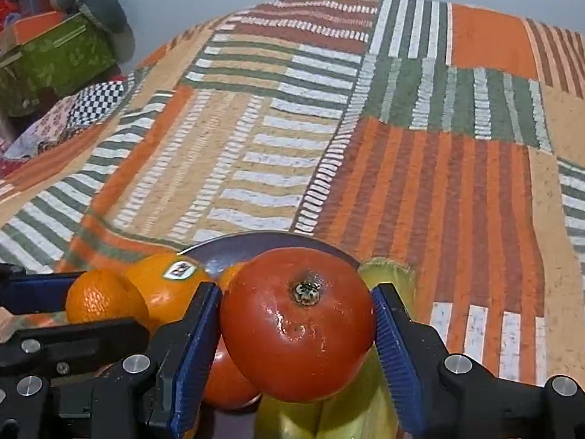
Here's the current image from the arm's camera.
How much jaw opening does the red tomato at pixel column 297, row 324 require? (Unit: inches) Reply in plain English. -> Approximately 1.8 in.
what is distance of the stalks at pixel column 353, row 424 to the camera
(Unit: inches) Reply in plain English. -> About 5.1 in.
